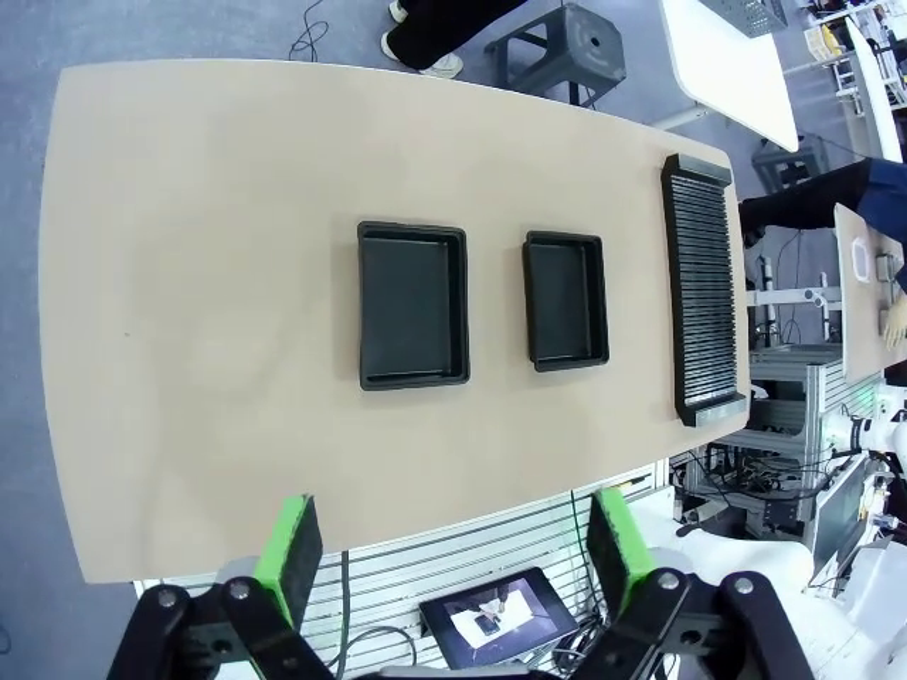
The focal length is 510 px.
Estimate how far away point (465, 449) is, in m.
0.656
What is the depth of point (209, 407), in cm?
50.7
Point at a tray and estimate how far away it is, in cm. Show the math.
Position in the image: (414, 340)
Edge pixels: (412, 226), (414, 386)
Size in pixels = sqrt((414 - 412)^2 + (386 - 226)^2) = 160 px
Real size: about 18.8 cm
Depth = focal length * real size / size in pixels = 510 * 18.8 / 160 = 59.9 cm
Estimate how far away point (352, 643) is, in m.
0.723
